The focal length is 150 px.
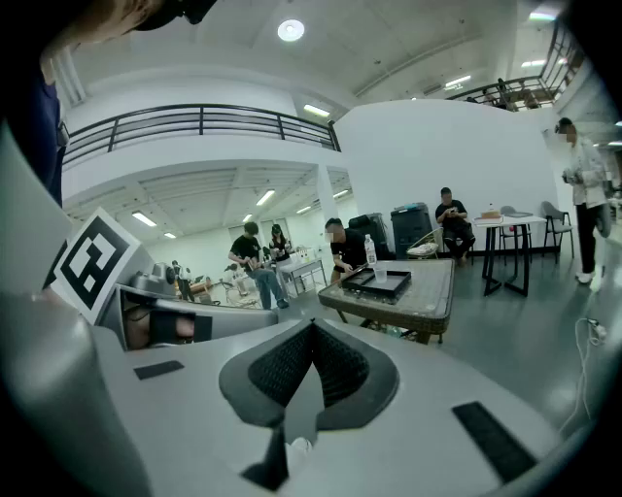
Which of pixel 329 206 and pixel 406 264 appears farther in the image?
pixel 329 206

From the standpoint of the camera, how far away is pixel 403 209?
6.326 feet

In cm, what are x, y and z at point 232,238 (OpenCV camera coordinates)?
(-344.0, -44.8, 597.1)

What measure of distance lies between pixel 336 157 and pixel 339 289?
11.051 feet

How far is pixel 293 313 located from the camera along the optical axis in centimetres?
185.5

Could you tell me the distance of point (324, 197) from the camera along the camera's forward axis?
2.937 metres

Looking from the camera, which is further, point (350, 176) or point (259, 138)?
point (350, 176)

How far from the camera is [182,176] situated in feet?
6.425

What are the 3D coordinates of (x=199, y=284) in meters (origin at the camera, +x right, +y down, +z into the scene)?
(-4.341, 1.418, 4.827)

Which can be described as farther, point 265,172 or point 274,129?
point 265,172

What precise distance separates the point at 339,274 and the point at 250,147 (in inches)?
93.62

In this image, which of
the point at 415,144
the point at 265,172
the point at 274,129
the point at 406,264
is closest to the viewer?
the point at 406,264

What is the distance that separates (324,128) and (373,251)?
3.884 m

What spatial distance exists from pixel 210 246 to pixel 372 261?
6.394m

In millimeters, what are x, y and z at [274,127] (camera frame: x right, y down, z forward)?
(-744, -2444, 2427)

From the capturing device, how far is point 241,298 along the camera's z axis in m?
3.639

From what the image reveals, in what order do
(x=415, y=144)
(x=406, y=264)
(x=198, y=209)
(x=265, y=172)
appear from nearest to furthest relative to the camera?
(x=406, y=264)
(x=415, y=144)
(x=265, y=172)
(x=198, y=209)

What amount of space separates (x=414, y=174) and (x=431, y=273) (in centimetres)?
253.4

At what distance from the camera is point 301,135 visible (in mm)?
2825

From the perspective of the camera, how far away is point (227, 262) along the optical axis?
5.745 m

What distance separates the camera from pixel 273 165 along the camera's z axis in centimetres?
243.8

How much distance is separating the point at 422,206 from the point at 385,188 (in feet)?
3.733

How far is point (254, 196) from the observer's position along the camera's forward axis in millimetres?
4138
